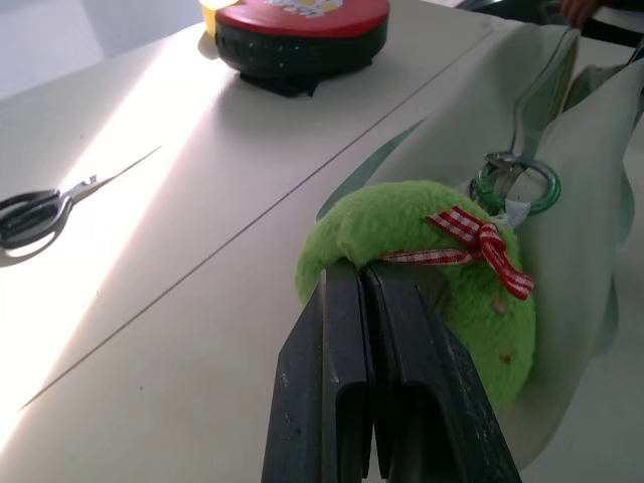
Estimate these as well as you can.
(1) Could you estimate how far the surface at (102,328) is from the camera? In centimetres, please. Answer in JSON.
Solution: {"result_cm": 25.7}
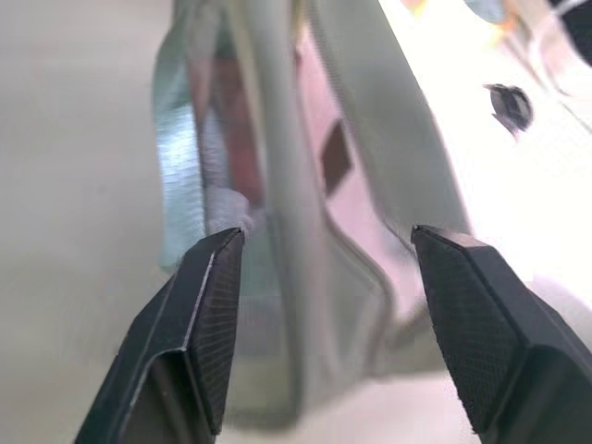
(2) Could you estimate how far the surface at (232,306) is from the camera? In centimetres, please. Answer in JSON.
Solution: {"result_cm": 8.2}
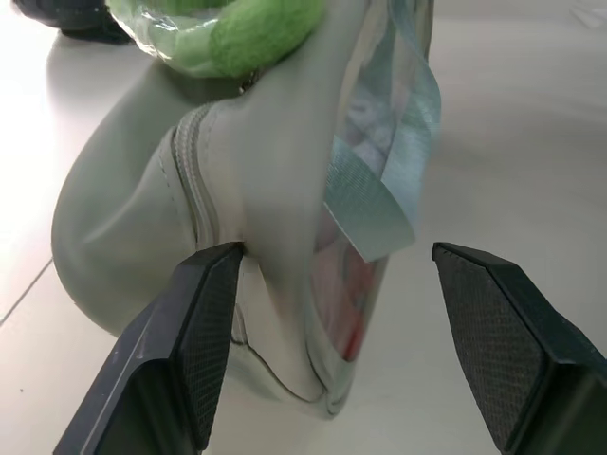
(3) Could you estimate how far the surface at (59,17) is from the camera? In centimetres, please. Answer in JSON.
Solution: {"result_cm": 35.7}
